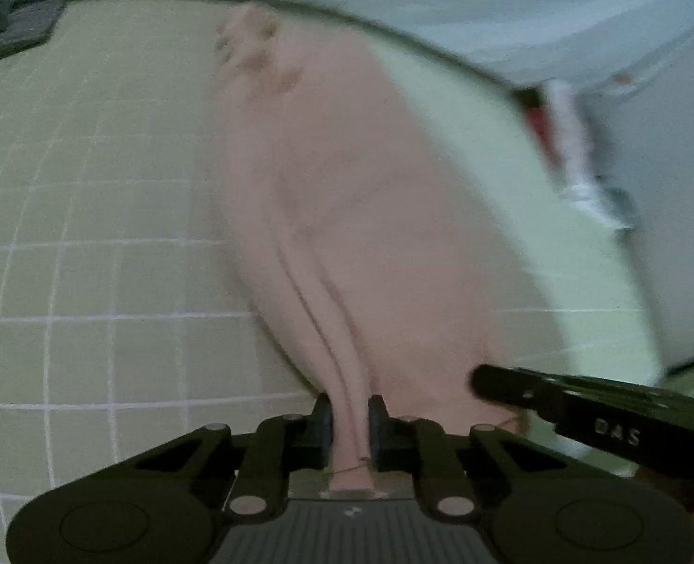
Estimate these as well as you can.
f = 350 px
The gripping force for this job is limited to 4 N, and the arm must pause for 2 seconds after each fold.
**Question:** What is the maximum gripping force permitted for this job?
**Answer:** The maximum permitted gripping force is 4 N.

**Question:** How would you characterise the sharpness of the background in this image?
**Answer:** Soft and blurry.

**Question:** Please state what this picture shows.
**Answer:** The picture shows a black gripper holding the end of a long pale pink piece of fabric over a surface marked with white grid lines.

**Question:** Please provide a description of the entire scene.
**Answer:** A long pale pink fabric item lies across a greenish surface with a pattern of white grid lines, and its near end is held between the jaws of a black gripper. Another black device bearing the letters DAS enters from the right. Pale material and a blurred red and white item are visible towards the upper right.

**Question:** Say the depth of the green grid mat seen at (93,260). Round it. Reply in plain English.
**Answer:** About 14 cm.

